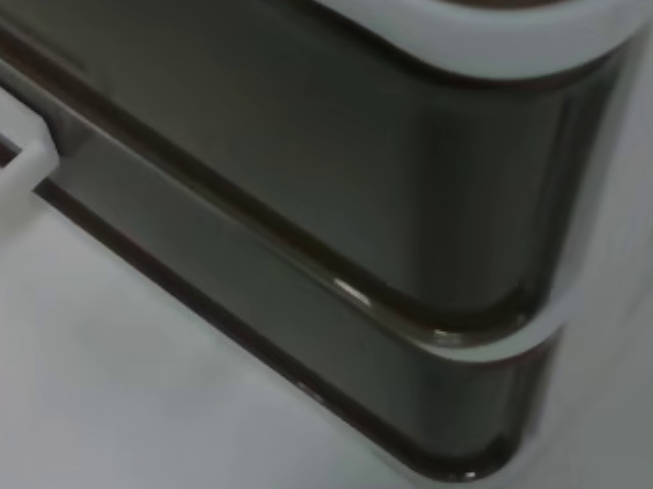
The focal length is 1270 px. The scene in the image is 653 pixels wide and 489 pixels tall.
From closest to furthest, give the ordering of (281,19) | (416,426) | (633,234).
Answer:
(281,19), (633,234), (416,426)

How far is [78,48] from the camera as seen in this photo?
23.3 cm

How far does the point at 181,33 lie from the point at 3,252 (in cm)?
15.7

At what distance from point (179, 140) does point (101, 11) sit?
34 millimetres

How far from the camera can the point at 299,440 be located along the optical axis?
316mm

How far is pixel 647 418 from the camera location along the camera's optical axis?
319 mm

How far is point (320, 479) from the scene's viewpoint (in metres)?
0.314

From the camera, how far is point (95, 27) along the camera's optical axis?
219 millimetres

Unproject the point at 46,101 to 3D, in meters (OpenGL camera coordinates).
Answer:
(-0.060, 0.031, -0.268)

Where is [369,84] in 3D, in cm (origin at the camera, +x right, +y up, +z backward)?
(0.6, 2.1, -16.8)

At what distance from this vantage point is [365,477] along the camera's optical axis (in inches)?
12.35

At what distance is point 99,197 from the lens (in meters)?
0.309

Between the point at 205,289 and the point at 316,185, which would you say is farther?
the point at 205,289

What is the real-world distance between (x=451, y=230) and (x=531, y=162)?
2.4cm

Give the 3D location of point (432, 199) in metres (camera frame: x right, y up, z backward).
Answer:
(0.015, 0.006, -0.184)

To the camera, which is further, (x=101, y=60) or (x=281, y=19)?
(x=101, y=60)

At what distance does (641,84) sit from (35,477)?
201mm

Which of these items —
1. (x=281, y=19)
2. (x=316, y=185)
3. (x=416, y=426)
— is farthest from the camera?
(x=416, y=426)

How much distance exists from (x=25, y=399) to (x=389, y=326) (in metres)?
0.129

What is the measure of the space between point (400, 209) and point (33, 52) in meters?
0.099

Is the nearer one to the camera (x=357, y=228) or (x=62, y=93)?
(x=357, y=228)

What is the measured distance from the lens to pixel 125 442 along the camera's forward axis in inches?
12.45

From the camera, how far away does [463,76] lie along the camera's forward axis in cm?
15.2
